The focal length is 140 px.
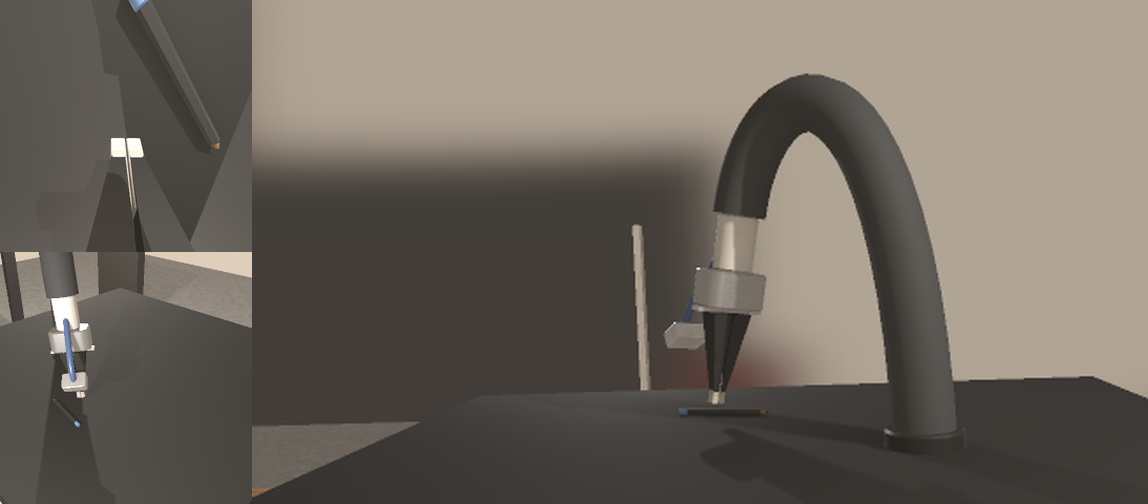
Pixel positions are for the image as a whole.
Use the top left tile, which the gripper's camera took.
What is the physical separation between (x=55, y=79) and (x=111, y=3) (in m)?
0.062

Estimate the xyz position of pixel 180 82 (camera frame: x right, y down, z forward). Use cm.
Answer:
(3.4, -2.8, 9.2)

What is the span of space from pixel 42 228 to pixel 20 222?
0.150 feet

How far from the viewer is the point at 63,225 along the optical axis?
9.26 inches

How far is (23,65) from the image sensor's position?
96 millimetres

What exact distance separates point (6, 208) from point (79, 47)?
0.984 ft

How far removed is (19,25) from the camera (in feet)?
0.271

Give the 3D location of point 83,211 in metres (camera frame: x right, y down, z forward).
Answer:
(-0.067, 0.133, 0.204)

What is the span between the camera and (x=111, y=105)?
0.111m

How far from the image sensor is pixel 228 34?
0.086 metres

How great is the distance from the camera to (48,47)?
0.089 meters

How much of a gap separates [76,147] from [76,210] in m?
0.130

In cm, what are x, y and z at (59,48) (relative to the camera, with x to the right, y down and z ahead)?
(-4.6, -5.4, 8.9)

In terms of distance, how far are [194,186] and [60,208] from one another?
19.4 centimetres

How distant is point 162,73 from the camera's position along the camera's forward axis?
98mm

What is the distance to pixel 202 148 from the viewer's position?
13.0 cm

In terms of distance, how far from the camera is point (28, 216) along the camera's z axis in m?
0.228
